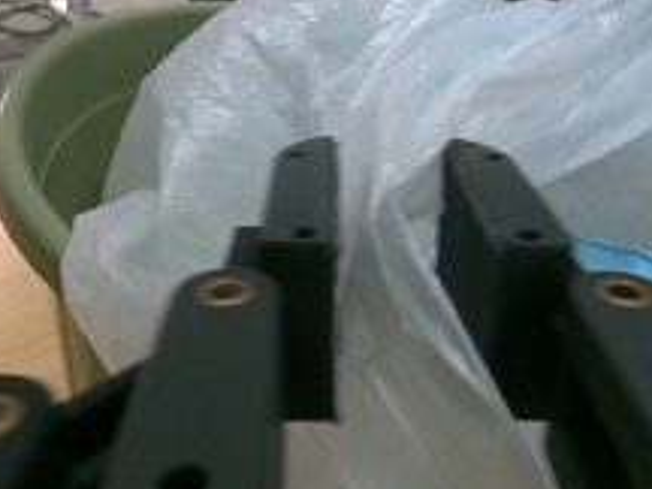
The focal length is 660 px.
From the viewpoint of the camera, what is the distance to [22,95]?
0.191m

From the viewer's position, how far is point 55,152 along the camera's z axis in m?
0.221

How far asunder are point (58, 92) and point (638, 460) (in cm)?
20.9

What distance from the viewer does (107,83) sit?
247 mm

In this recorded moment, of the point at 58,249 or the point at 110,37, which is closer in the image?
the point at 58,249

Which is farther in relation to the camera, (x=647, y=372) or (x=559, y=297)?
(x=559, y=297)

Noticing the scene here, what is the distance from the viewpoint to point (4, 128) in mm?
176

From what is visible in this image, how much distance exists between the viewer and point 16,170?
16.4 cm

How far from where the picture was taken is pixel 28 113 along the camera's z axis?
19.2cm

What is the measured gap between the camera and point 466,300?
94 millimetres

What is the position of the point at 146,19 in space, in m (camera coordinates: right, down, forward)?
(-0.070, -0.088, 0.253)

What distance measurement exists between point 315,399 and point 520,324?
29 mm

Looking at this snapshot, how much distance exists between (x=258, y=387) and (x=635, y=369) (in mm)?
36

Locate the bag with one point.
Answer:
[496,46]

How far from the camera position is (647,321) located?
0.228ft

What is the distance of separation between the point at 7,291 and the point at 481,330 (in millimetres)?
365

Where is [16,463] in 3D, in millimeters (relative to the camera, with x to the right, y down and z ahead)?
(-25, 18, 55)

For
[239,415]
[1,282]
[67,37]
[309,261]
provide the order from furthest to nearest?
1. [1,282]
2. [67,37]
3. [309,261]
4. [239,415]
